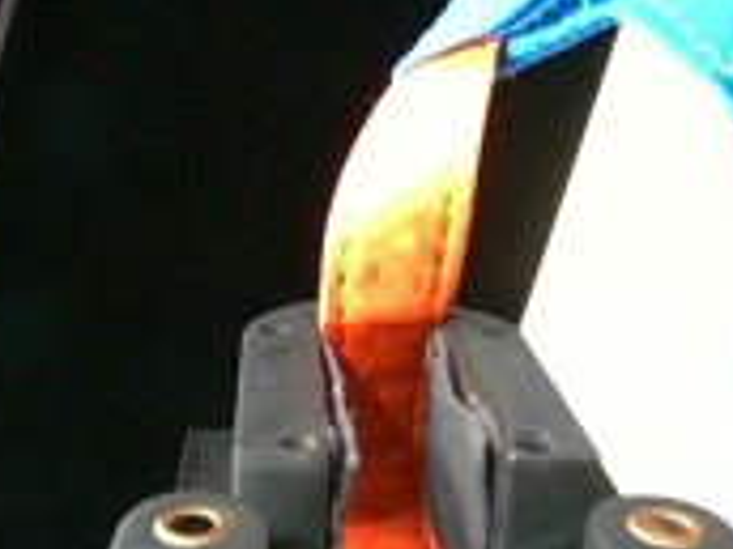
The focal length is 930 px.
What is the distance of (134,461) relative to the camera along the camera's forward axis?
1188 millimetres

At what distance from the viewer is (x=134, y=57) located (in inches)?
43.31

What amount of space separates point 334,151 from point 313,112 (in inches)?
2.19

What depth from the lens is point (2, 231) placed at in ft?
3.551

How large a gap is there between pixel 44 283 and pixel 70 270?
35 millimetres

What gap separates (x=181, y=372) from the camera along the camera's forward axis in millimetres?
1185

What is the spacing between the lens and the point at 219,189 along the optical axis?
3.802 ft

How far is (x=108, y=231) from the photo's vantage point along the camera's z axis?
3.689 ft

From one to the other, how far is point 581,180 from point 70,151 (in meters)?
0.702

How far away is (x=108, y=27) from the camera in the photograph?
1.085m

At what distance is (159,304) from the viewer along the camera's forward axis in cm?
116.1

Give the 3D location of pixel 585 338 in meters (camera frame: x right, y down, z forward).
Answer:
(0.127, 0.038, 0.551)

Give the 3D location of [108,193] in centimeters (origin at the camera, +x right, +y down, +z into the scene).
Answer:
(-31.5, -9.9, 111.6)

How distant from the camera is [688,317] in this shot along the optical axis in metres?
0.478

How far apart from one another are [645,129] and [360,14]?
68.7cm

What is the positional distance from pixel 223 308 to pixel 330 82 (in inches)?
12.44

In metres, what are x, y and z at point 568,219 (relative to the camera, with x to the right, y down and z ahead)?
(0.126, -0.034, 0.599)

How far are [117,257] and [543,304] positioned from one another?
0.681m
